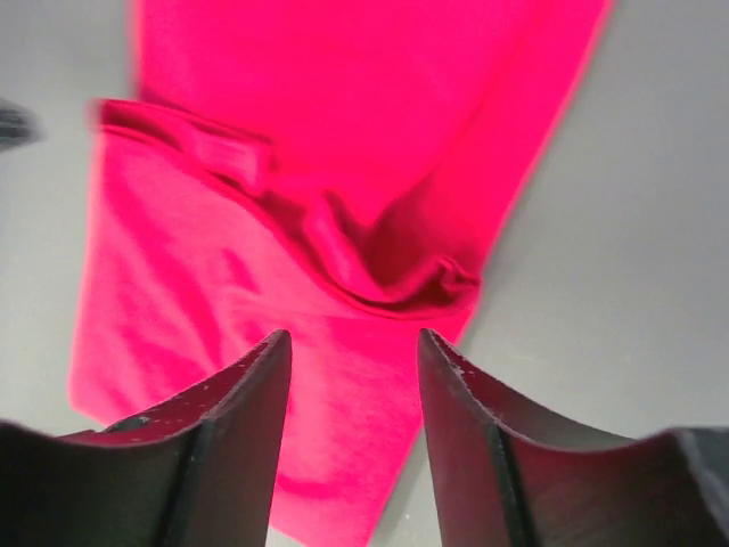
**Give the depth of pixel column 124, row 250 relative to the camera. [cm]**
about 25.9cm

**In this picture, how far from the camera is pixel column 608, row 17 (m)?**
about 0.179m

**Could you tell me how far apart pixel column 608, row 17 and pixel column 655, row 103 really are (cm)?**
about 4.0cm

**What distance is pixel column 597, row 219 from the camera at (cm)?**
about 19.8cm

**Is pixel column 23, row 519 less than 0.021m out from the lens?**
nope

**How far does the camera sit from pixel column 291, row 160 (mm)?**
about 216mm

